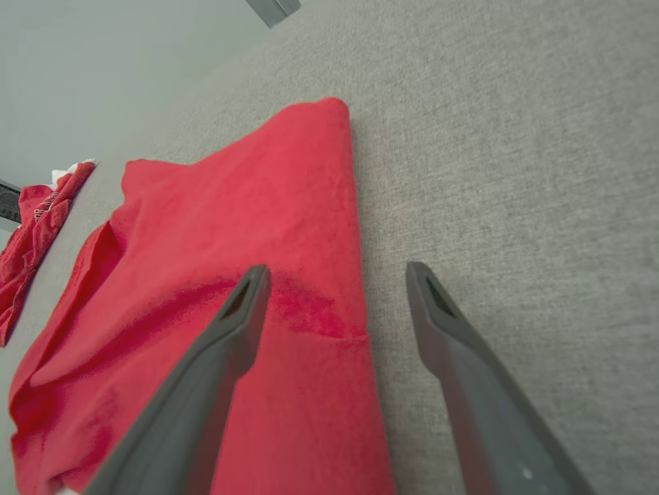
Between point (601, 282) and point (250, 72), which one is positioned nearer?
point (601, 282)

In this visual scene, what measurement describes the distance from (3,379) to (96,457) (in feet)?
1.195

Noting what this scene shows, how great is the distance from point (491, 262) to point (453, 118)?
2.50 inches

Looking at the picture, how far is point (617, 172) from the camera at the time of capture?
10.0cm

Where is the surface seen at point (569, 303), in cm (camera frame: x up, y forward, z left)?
(-1.6, 9.6, -6.8)

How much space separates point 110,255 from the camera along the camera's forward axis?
0.677 ft

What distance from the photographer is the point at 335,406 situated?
0.343ft

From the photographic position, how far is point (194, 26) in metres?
0.606

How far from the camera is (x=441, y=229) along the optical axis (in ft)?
0.408

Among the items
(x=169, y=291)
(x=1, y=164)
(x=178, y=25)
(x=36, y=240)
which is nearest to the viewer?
(x=169, y=291)

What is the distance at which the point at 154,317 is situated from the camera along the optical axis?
0.477 ft

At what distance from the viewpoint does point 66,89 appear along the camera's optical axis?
2.372 feet

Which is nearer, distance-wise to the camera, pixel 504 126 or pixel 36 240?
pixel 504 126

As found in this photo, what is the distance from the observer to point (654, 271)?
88 mm

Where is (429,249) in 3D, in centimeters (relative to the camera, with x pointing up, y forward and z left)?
(-0.1, 12.5, -3.7)

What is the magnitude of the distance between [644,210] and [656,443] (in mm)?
60

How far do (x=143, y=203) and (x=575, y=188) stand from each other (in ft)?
0.666

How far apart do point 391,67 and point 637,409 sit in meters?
0.165

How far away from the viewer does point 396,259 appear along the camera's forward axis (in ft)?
0.428

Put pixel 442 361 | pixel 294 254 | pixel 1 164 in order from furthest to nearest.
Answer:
pixel 1 164 → pixel 294 254 → pixel 442 361

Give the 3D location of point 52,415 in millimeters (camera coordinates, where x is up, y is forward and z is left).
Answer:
(-90, 174, 148)

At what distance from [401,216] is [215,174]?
92 millimetres

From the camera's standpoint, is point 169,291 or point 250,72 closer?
point 169,291
